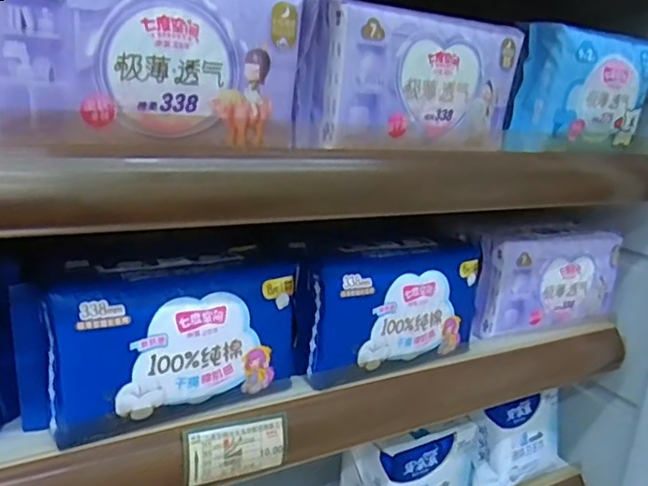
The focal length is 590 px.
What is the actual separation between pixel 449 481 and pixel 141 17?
1.379ft

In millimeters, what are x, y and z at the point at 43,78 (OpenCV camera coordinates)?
(-120, -71, 258)

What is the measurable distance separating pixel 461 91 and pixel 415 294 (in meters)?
0.14

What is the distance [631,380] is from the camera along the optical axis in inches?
22.69

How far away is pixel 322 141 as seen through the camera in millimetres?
353

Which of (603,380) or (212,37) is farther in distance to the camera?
(603,380)

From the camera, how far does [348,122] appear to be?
346 millimetres

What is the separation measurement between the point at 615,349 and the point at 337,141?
37.3cm

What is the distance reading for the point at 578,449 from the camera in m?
0.64

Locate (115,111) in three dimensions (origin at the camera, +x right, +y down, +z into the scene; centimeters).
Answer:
(-9.6, -6.1, 27.6)

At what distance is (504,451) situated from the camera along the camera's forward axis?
52.7 centimetres

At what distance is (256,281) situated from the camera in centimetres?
35.9

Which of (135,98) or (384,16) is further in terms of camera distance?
(384,16)

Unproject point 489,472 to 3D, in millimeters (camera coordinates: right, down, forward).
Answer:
(148, 205, 527)

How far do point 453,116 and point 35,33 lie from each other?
0.24 meters

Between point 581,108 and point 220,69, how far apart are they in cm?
28.0

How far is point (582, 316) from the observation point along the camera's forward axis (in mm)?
530

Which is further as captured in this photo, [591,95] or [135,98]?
[591,95]

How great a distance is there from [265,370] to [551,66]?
0.958 ft

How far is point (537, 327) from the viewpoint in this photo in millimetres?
512

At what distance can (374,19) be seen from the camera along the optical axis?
33.5cm

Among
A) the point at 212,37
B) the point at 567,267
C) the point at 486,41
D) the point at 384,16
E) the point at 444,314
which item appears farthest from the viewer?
the point at 567,267

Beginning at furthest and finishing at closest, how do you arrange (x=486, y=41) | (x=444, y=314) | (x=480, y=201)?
(x=480, y=201) > (x=444, y=314) > (x=486, y=41)
